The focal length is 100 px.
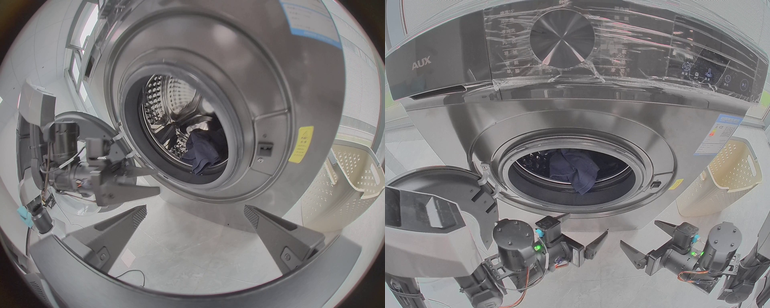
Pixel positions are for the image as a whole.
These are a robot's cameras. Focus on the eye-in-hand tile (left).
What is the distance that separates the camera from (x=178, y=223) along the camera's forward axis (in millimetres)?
511

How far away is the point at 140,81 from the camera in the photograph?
0.591 feet

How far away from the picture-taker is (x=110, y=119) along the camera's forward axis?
288mm

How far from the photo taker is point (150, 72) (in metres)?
0.131

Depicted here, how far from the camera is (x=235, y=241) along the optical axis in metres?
0.358

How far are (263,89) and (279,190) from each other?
175mm

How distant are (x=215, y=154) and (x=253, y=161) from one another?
164 mm

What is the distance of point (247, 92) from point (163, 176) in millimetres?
355

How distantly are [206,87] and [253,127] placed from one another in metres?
0.080

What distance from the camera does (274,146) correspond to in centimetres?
12.0

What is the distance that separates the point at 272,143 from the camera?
0.393 feet

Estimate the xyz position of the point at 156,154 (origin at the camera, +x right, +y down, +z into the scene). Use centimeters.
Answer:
(-13.2, 0.5, 36.0)

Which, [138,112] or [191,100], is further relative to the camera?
[191,100]

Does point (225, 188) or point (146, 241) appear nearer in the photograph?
point (225, 188)

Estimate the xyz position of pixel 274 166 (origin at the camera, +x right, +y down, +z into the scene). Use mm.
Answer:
(127, 20, 136)

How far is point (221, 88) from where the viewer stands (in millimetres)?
112

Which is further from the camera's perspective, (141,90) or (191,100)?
(191,100)
